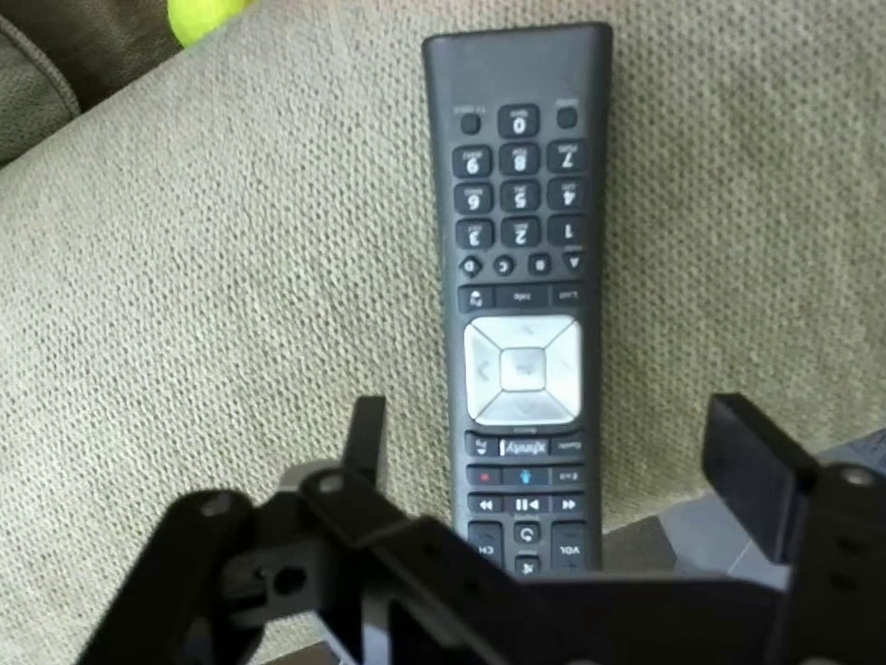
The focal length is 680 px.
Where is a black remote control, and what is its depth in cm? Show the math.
Pixel: (516, 79)
Edges: (443, 307), (599, 296)
Size in pixels = sqrt((599 - 443)**2 + (307 - 296)**2) = 156 px
Physical size ~ 4.3 cm
Distance = focal length * physical size / size in pixels = 680 * 4.3 / 156 = 18.7 cm
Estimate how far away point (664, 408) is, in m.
0.222
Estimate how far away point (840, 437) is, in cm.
25.2
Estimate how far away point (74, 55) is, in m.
0.417
